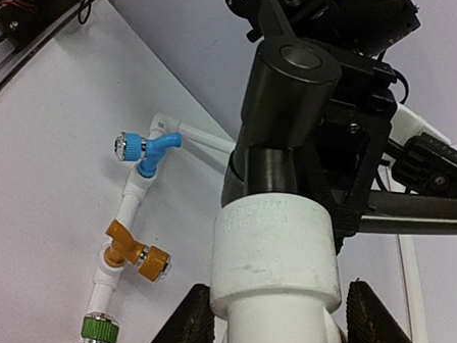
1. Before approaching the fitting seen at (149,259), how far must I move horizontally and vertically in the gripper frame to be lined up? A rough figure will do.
Move 146 mm left and 203 mm down.
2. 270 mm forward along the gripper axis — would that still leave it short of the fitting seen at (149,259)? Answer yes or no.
no
